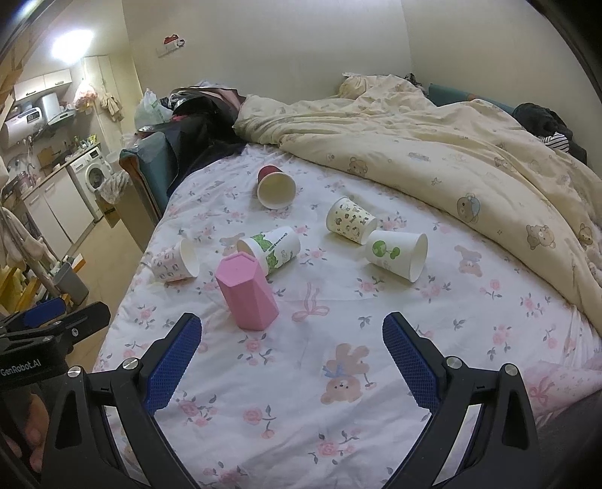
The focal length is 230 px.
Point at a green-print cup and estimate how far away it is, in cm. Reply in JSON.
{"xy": [275, 248], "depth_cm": 33.8}
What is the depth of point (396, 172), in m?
0.443
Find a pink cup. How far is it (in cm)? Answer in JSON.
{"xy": [247, 295], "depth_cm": 25.5}
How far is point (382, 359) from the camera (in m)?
0.233
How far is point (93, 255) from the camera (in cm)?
148.5
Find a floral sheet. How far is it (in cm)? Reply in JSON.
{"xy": [339, 414], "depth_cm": 18.9}
